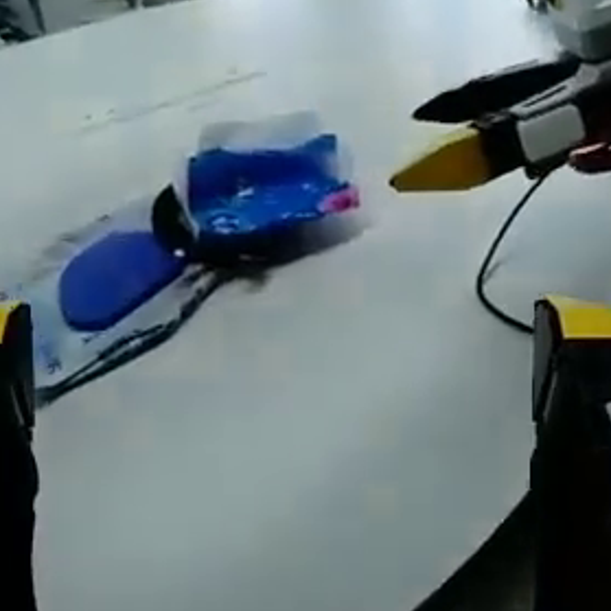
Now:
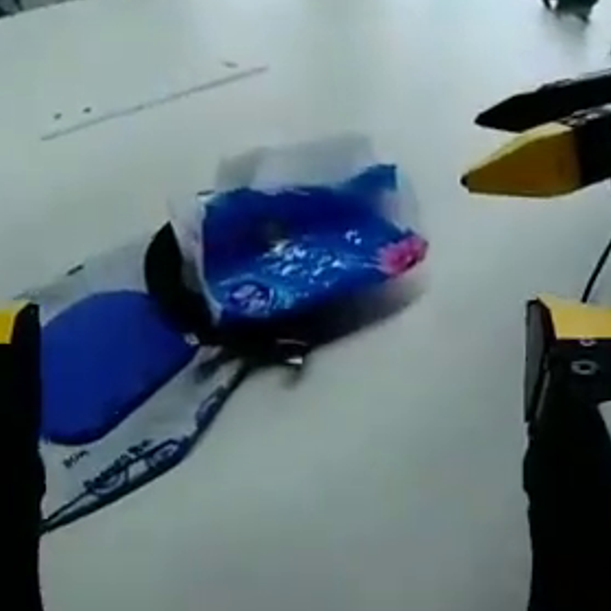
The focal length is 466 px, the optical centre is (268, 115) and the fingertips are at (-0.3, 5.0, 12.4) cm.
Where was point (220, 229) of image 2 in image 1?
[200, 177]
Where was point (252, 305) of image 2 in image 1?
[224, 230]
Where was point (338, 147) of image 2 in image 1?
[293, 122]
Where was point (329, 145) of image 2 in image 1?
[287, 120]
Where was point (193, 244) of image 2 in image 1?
[183, 191]
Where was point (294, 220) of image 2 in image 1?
[259, 173]
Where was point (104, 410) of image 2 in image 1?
[113, 307]
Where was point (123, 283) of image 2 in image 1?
[136, 226]
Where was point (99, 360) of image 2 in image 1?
[113, 273]
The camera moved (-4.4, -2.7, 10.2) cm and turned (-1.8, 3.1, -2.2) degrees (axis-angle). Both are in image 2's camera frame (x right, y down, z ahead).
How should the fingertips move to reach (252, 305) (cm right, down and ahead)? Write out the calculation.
In image 1: (224, 230)
Lens distortion: too large to triangulate
Depth by eye ≈ 21.9 cm
Right of the camera ≈ -0.8 cm
Down from the camera ≈ 9.5 cm
From the fingertips = (right, down, depth) - fingertips = (-0.8, 9.5, 21.9) - (-0.3, 5.0, 12.4) = (-0.5, 4.5, 9.5) cm
If I closed now, would that point be between the fingertips? no
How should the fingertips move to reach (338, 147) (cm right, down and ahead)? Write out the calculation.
In image 1: (293, 122)
Lens distortion: small
Corrected for the turn = (293, 122) rotated by (1.8, -3.1, 2.2) degrees = (268, 108)
Disparity in x = 268 - 338 = -70 px
Pixels from centre = 268 - 268 = 0 px
Depth = (focal length * move right - pixels from centre * move ahead) / disparity = (466 * (-4.4) - 0 * 10.2) / (-70) = (-2050.4 - 0) / (-70) = -2050.4 / (-70) = 29.3 cm
Right of the camera = (x - centre x) * depth / focal length = (338 - 268) * 29.3 / 466 = 4.4 cm
Down from the camera = (y - centre y) * depth / focal length = (147 - 115) * 29.3 / 466 = 2.0 cm
From the fingertips = (right, down, depth) - fingertips = (4.4, 2.0, 29.3) - (-0.3, 5.0, 12.4) = (4.7, -3.0, 16.9) cm
If I closed now, would that point be between the fingertips? no
